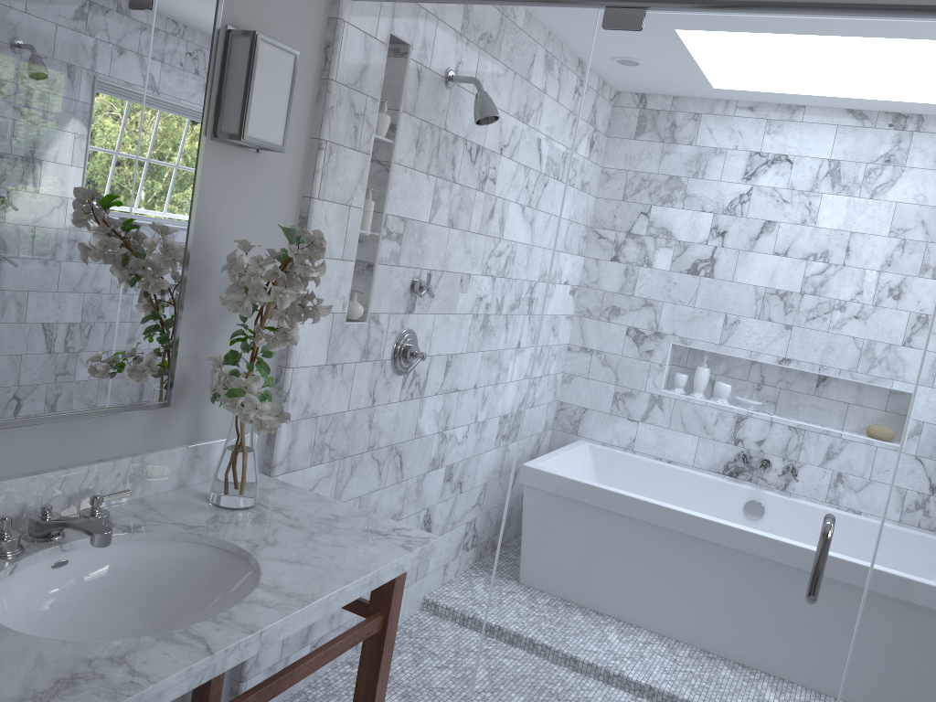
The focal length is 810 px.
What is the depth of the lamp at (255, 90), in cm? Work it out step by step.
Endpoints: (262, 34), (247, 147)
Physical span ~ 27.9 cm
Apparent span = sqrt((262 - 247)**2 + (147 - 34)**2) = 114 px
Distance = focal length * physical span / apparent span = 810 * 27.9 / 114 = 198.2 cm
